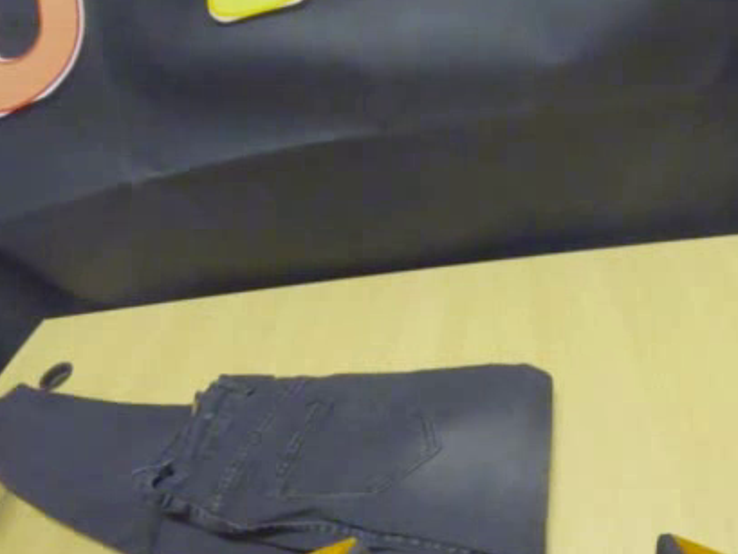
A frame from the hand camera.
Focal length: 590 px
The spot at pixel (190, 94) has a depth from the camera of 59.7 cm.
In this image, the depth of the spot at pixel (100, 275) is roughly 75.3 cm.
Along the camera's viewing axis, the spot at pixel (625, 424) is 38.8 cm out.
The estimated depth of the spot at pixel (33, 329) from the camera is 79.9 cm.
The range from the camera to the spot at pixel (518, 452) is 36.3 cm.
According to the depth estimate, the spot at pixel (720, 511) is 29.3 cm from the camera.
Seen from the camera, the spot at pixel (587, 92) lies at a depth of 50.7 cm.
